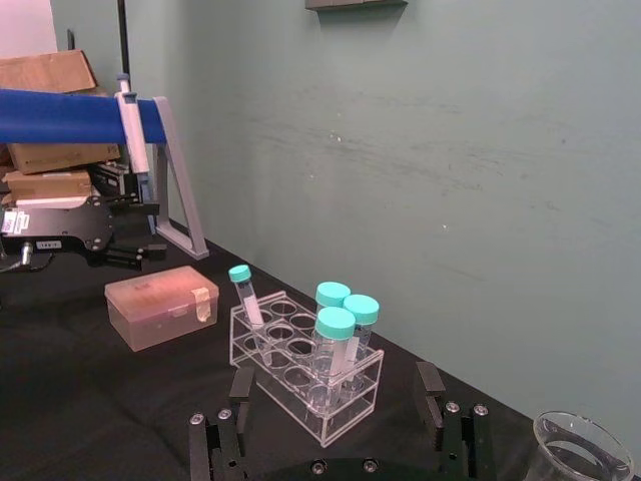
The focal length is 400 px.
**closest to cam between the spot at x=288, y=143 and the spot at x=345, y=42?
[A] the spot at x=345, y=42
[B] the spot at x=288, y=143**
[A]

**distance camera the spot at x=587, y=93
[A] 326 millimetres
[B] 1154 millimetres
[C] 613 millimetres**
[C]

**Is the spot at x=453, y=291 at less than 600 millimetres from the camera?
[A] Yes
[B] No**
[B]

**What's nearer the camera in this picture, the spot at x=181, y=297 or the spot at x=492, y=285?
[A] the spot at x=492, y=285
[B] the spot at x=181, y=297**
[B]

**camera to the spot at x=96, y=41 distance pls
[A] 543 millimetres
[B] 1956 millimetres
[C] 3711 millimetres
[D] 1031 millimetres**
[B]

